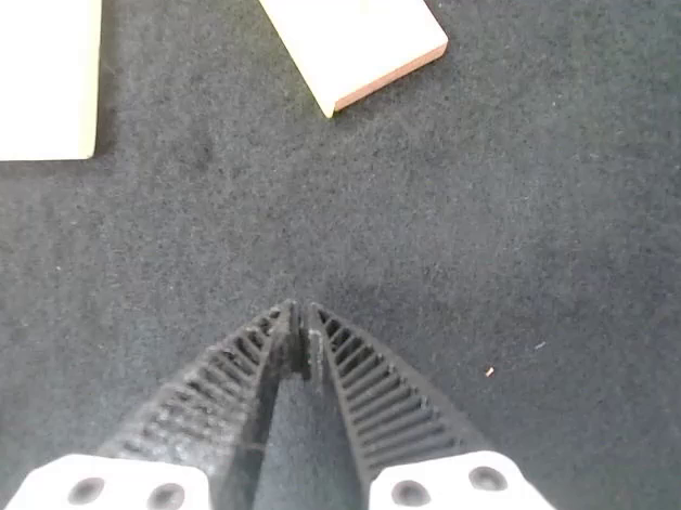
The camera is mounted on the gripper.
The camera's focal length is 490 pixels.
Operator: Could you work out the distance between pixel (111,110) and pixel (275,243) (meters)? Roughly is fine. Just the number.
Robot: 0.07
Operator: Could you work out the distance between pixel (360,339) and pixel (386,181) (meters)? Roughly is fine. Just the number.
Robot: 0.06
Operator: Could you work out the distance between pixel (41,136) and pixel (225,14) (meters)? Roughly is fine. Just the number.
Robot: 0.07
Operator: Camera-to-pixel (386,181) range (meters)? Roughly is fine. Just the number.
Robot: 0.15
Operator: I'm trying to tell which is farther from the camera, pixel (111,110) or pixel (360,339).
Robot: pixel (111,110)
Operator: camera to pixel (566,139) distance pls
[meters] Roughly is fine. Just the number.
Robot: 0.14
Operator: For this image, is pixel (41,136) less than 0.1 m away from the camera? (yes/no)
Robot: No
